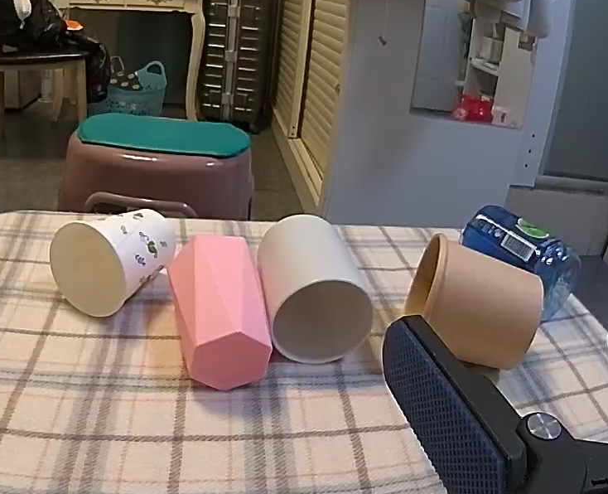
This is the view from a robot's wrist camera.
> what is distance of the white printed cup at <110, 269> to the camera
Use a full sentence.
From the viewpoint of this photo, the white printed cup at <110, 269> is 0.329 m away.
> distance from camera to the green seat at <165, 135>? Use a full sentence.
The camera sees the green seat at <165, 135> at a depth of 0.858 m.
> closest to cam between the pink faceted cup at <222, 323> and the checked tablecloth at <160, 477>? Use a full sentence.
The nearer to the camera, of the pink faceted cup at <222, 323> and the checked tablecloth at <160, 477>, is the checked tablecloth.
